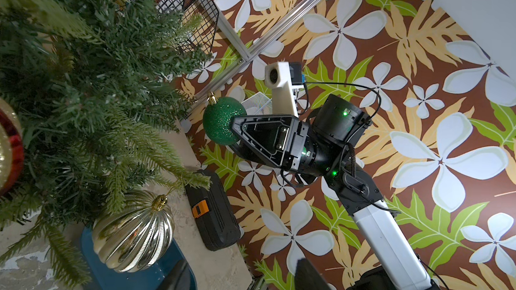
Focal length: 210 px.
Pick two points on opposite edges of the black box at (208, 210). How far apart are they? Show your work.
Actual span ≈ 13.5 cm
Edge pixels: (193, 216), (229, 202)
Apparent span = sqrt((229 - 193)^2 + (216 - 202)^2) = 39 px
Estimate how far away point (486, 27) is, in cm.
58.2
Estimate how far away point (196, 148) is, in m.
0.95
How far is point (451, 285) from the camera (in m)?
0.59
